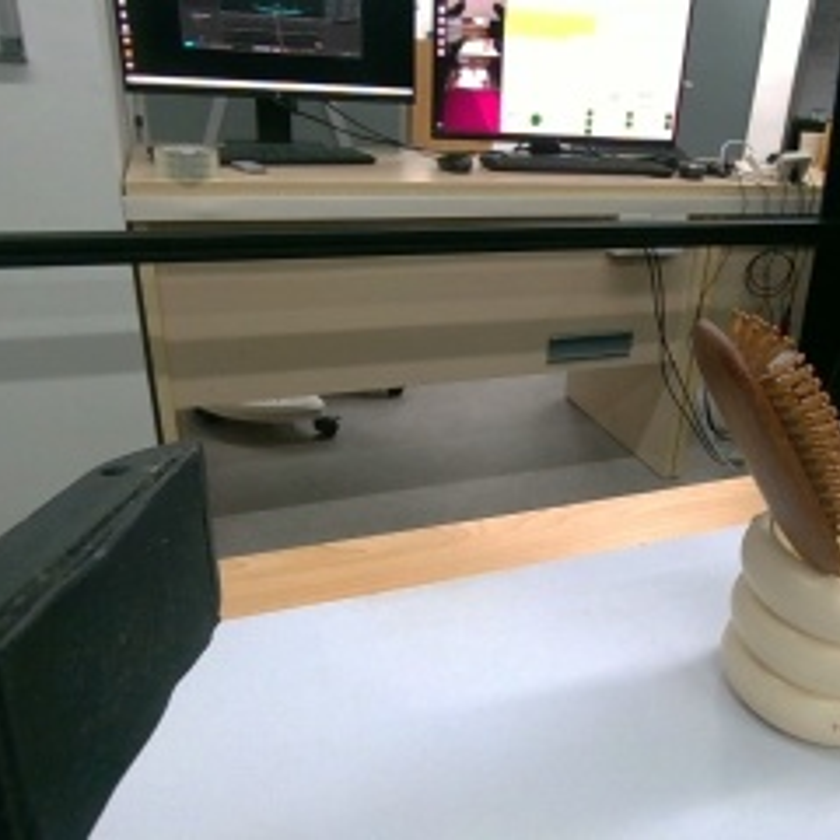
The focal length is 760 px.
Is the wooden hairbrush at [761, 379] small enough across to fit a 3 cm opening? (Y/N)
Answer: N
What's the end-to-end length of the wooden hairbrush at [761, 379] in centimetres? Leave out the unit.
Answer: 10.6
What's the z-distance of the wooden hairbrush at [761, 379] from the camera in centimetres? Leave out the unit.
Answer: 32.2
